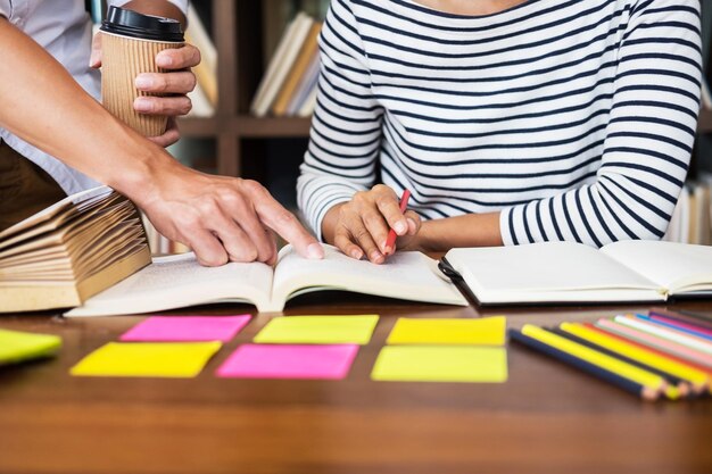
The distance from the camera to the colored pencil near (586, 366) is 71.4 cm.
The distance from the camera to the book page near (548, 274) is 92.9 cm.
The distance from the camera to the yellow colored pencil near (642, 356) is 71.4 cm.
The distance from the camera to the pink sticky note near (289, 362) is 74.2 cm.
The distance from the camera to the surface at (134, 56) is 103.4 cm.
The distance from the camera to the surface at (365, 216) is 107.8 cm.
